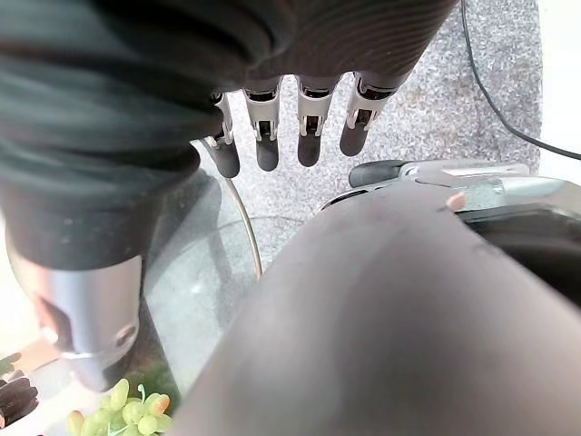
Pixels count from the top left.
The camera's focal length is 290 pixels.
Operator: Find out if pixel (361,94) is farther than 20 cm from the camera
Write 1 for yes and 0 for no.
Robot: 0
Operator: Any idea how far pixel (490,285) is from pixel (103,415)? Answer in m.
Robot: A straight line from pixel (490,285) to pixel (103,415) would be 0.457 m long.
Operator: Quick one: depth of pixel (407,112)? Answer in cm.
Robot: The depth of pixel (407,112) is 59.8 cm.
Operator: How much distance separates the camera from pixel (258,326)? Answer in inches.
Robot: Pixel (258,326) sits 3.1 in from the camera.
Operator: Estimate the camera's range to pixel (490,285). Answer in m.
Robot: From the viewpoint of this photo, pixel (490,285) is 0.076 m away.
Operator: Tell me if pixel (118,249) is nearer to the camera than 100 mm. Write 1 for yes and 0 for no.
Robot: 1
